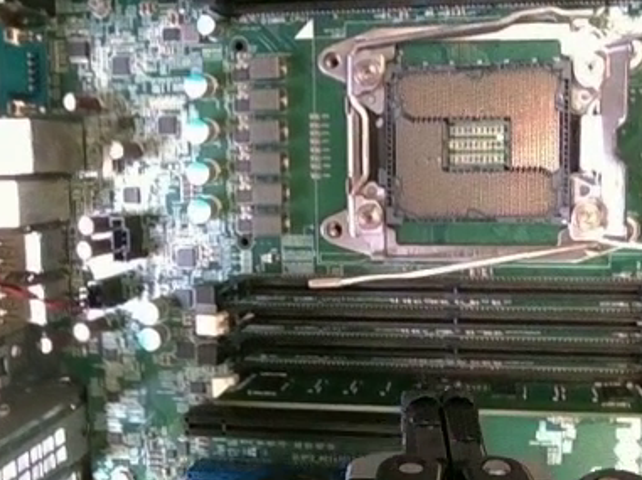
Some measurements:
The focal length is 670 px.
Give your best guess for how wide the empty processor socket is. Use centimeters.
roughly 5.7 cm
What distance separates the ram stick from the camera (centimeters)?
roughly 21.2 cm
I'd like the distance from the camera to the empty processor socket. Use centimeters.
roughly 21.4 cm
